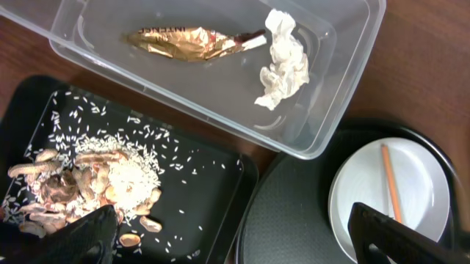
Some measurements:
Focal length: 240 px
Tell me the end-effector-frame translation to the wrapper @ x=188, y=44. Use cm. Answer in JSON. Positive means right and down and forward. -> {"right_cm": -5.5, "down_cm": -4.3, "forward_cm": 22.4}
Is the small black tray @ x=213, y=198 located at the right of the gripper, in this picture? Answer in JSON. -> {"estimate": false}
